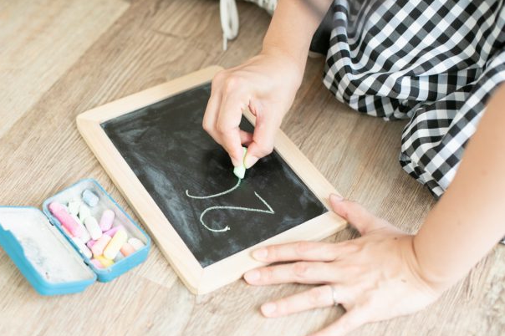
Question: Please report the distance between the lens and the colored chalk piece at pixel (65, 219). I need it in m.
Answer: Estimated at 0.813 meters.

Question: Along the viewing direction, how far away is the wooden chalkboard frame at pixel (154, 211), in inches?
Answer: Around 33.2 inches.

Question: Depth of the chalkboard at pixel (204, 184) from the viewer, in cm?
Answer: That's 87.0 centimeters.

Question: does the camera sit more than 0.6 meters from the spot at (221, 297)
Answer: Yes

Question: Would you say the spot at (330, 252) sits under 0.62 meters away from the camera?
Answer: No

